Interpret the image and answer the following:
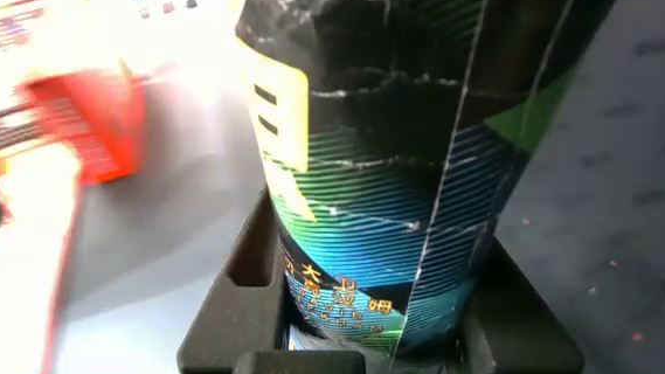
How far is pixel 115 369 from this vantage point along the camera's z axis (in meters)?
0.221

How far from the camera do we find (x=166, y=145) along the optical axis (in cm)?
36.9

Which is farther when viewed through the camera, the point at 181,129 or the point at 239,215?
the point at 181,129

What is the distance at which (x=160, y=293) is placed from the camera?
0.254 meters

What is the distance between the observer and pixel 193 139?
0.371m

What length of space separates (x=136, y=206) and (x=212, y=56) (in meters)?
0.257

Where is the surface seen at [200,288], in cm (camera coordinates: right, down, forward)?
(-8.7, 6.7, 25.4)

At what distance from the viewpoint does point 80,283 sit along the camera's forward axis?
0.265m

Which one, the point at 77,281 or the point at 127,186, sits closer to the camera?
the point at 77,281

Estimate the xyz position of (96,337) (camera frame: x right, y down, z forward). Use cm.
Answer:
(-14.5, 9.3, 23.6)

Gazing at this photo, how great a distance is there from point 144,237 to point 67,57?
0.154m

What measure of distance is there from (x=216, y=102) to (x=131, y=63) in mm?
167

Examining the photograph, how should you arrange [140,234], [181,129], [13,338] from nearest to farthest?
1. [13,338]
2. [140,234]
3. [181,129]

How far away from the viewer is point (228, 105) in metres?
0.407

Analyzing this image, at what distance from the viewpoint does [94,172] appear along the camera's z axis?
32.4 centimetres

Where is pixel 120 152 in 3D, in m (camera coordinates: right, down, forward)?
(-0.183, -0.030, 0.330)

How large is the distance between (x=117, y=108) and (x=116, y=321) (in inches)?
8.33

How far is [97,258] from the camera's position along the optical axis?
0.915ft

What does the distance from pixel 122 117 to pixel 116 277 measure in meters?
0.172

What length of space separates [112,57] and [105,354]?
324 millimetres

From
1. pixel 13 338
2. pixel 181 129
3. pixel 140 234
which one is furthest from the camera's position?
pixel 181 129

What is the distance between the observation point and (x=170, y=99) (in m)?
0.430

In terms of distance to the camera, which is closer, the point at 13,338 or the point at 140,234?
the point at 13,338
